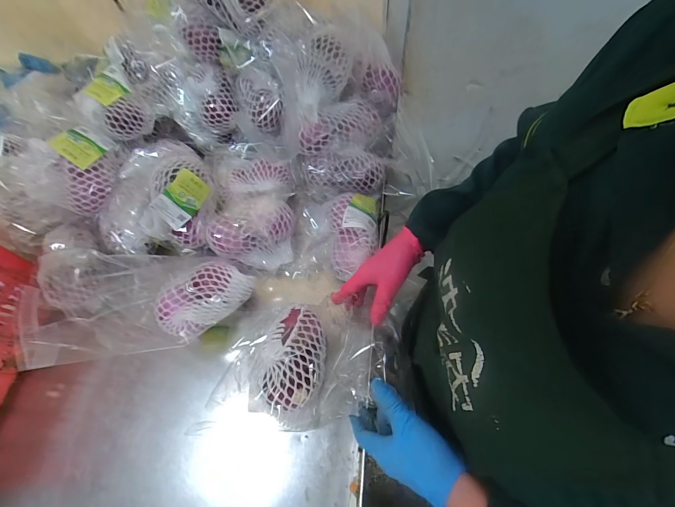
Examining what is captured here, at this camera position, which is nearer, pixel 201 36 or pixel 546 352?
pixel 546 352

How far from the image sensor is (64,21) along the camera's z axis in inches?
32.10

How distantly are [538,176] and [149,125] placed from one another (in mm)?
718

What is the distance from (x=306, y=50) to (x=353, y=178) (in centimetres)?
22.4

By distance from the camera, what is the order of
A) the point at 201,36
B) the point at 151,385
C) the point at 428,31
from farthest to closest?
the point at 201,36 → the point at 151,385 → the point at 428,31

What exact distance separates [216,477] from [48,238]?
459mm

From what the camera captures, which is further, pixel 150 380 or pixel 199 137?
pixel 199 137

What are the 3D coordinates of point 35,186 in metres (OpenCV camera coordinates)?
(-0.496, -0.110, 0.537)

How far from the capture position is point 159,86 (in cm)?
68.5

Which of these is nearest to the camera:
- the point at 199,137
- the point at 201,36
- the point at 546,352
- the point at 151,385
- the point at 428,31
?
the point at 546,352

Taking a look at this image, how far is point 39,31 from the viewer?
0.852 metres

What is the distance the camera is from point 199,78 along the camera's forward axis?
0.639 metres

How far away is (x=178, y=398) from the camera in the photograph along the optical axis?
20.54 inches

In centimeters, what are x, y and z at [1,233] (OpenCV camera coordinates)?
(-51.9, -3.1, 50.5)

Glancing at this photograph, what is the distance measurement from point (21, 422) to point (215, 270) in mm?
443

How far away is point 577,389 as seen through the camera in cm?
20.6

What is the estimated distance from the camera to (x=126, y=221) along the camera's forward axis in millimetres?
569

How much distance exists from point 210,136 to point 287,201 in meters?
0.250

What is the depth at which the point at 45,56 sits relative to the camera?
3.029 ft

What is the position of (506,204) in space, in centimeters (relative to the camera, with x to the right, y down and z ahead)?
(14.4, -4.2, 27.8)

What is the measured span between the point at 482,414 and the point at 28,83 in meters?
1.188

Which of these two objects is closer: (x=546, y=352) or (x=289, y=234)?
(x=546, y=352)

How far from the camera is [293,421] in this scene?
476mm
